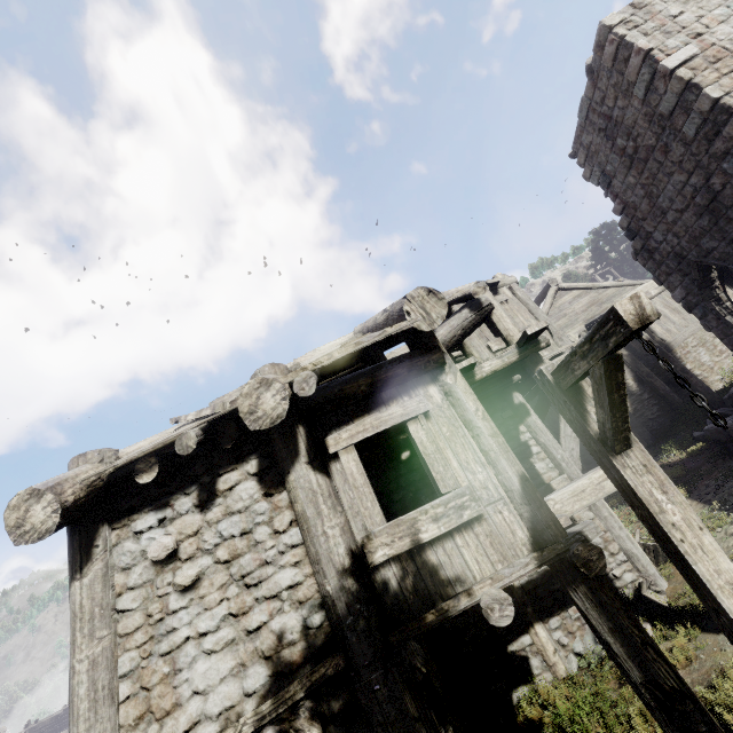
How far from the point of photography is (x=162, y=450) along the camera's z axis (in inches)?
180

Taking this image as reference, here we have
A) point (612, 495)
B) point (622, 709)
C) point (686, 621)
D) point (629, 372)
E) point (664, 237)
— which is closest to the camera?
point (622, 709)

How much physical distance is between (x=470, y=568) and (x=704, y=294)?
41.0 ft

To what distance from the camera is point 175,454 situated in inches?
179

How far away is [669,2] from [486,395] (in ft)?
34.4

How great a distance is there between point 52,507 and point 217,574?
5.87 ft

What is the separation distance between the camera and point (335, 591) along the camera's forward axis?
12.1 ft

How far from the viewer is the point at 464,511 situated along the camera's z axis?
4.03m

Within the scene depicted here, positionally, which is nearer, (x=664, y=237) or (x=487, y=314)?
(x=487, y=314)

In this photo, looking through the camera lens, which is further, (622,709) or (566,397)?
(622,709)

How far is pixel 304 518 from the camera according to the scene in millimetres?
4043

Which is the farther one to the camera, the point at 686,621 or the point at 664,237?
the point at 664,237

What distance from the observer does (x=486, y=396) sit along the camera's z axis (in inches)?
360

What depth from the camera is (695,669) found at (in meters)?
5.35

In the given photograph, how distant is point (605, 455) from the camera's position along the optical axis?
3061mm

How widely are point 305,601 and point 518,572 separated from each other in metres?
2.19

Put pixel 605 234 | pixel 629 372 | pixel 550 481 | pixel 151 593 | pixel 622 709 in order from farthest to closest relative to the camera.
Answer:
pixel 605 234 → pixel 629 372 → pixel 550 481 → pixel 622 709 → pixel 151 593

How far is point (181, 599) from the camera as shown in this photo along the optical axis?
12.9 ft

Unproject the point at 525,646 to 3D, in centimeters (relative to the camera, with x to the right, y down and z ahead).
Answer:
(315, 556, 728)

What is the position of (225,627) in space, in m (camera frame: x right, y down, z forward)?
(-1.45, 2.68, 3.76)

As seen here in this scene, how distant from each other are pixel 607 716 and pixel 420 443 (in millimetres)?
5403

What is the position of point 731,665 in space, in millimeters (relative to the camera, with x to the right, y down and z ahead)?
(4747, 3898, 4770)

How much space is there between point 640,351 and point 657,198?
9.12m
